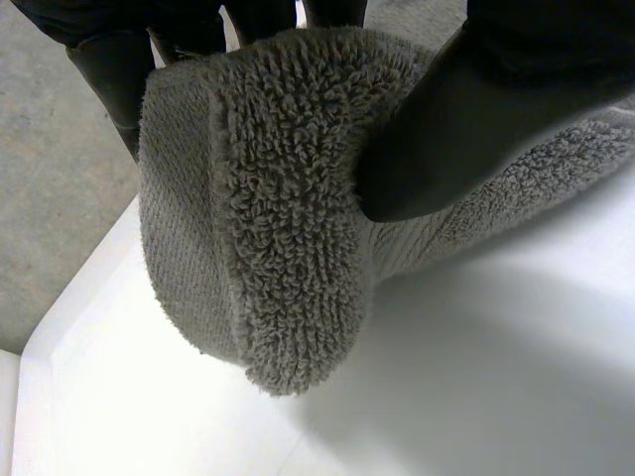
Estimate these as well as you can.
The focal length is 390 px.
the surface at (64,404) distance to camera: 371 millimeters
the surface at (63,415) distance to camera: 359 millimeters
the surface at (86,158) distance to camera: 566 millimeters
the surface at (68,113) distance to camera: 542 millimeters
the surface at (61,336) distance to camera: 478 millimeters
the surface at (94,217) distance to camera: 590 millimeters
